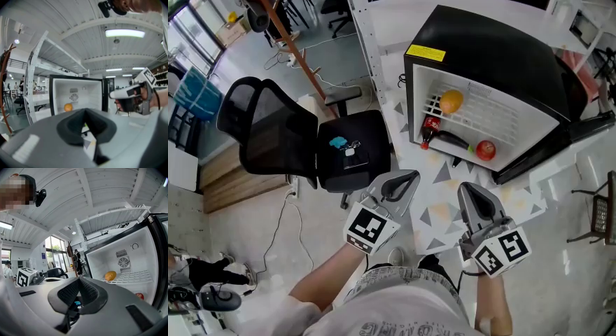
which one is more distant the spot at pixel (42, 257) or the spot at pixel (78, 244)
the spot at pixel (78, 244)
What is the distance between the spot at pixel (87, 230) and the spot at pixel (51, 228), measured point to point? Use feet. A rough figure will do.
5 ft
What depth does the camera see the spot at pixel (60, 248) at? Use feet. A rough figure will do.
18 ft
what is distance of the spot at pixel (124, 243) to the camera
Use feet. A rough figure will do.
1 ft
Depth to the spot at pixel (51, 228), please. Use feet. A rough figure will do.
5 ft
Looking at this photo, would you say the spot at pixel (111, 262) is nearer to the camera than the spot at pixel (87, 230)? (Y/N)
Y
dist the spot at pixel (60, 248) to the spot at pixel (111, 262)? Use feet. A rough figure will do.
19 ft
